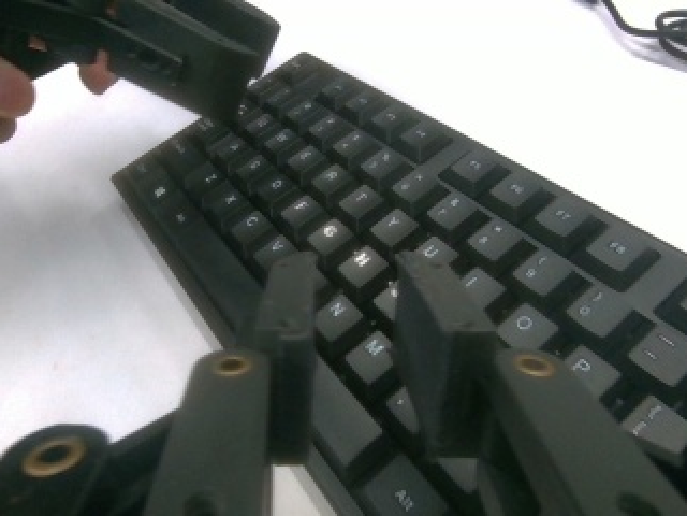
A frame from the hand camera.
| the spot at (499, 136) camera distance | 22.1 cm |
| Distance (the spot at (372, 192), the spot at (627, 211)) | 9.8 cm |
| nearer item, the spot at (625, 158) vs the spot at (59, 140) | the spot at (625, 158) |
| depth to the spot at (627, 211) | 18.4 cm |
